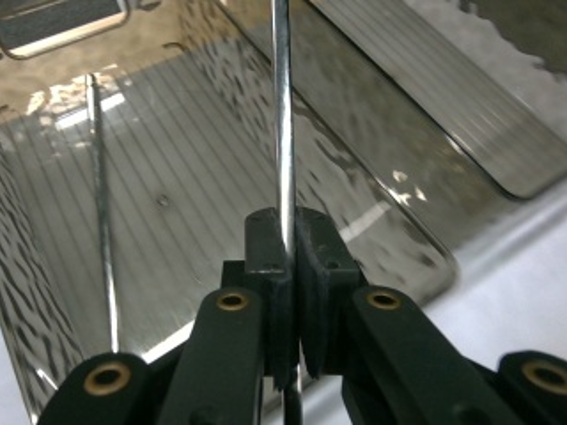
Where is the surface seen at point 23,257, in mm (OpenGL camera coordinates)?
(-124, -22, -173)

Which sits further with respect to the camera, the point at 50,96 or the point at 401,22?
the point at 401,22

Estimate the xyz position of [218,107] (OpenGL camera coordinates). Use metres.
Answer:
(-0.047, 0.075, -0.272)

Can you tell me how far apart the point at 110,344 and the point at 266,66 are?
166 millimetres

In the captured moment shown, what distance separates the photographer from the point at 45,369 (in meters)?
0.134

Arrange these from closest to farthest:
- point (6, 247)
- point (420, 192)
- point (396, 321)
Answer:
point (396, 321) → point (6, 247) → point (420, 192)

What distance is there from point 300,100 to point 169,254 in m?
0.112

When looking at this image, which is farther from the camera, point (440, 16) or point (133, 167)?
point (440, 16)

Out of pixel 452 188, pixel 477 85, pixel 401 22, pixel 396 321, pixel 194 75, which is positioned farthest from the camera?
pixel 401 22

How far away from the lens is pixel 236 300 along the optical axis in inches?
2.91

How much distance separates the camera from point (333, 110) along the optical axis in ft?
0.817

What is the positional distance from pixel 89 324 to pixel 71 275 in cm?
3.1

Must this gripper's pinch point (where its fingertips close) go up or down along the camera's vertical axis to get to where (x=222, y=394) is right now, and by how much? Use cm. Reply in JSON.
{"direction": "down", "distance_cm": 1.7}

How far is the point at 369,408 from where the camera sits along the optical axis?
2.63 inches

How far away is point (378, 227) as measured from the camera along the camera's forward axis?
0.183m

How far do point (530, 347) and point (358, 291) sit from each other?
198 millimetres

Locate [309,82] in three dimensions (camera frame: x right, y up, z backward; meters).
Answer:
(0.017, 0.087, -0.258)

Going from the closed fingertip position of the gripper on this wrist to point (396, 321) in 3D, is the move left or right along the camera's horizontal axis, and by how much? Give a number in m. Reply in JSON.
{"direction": "right", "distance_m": 0.019}

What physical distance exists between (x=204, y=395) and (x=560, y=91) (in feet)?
1.052

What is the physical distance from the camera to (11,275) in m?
0.148

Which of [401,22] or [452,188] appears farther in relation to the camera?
[401,22]

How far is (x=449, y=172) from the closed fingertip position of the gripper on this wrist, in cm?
11.4

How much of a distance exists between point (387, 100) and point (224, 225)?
0.375ft

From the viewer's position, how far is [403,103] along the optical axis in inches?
7.72

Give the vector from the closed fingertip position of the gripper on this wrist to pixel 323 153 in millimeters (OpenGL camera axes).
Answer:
(19, 37, -80)

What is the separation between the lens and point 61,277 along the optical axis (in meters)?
0.205

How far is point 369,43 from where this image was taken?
0.319 meters
